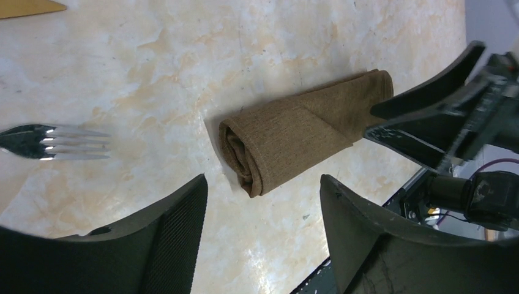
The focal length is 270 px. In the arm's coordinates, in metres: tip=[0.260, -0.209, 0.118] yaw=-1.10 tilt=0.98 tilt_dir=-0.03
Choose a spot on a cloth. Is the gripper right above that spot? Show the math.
Cloth: at (287, 134)
Where the gripper would land: (195, 163)
Offset right in the picture ≈ 0.078 m
Offset up in the picture ≈ 0.026 m
Picture right, in the arm's axes = (cos(yaw), sin(yaw)) = (cos(-1.10), sin(-1.10)) = (0.454, -0.891)
Picture up, in the arm's axes = (-sin(yaw), cos(yaw)) = (0.891, 0.454)
Move = offset right · picture right + offset up · picture up = 0.078 · (0.454, -0.891) + 0.026 · (0.891, 0.454) = (0.059, -0.058) m
Target = tip + move = (0.260, -0.209) + (0.059, -0.058) = (0.319, -0.267) m
Distance to move = √(0.059² + (-0.058)²) = 0.083 m
Lined up (within 0.02 m)? 0.083 ≥ 0.02, so no
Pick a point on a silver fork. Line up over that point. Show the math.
Silver fork: at (44, 142)
Where the gripper would land: (195, 163)
Offset right in the picture ≈ -0.104 m
Offset up in the picture ≈ 0.020 m
Picture right, in the arm's axes = (cos(yaw), sin(yaw)) = (cos(-1.10), sin(-1.10)) = (0.454, -0.891)
Picture up, in the arm's axes = (-sin(yaw), cos(yaw)) = (0.891, 0.454)
Move = offset right · picture right + offset up · picture up = -0.104 · (0.454, -0.891) + 0.020 · (0.891, 0.454) = (-0.029, 0.102) m
Target = tip + move = (0.260, -0.209) + (-0.029, 0.102) = (0.231, -0.107) m
Distance to move = √((-0.029)² + 0.102²) = 0.106 m
Lined up before the move (within 0.02 m)? 0.106 ≥ 0.02, so no
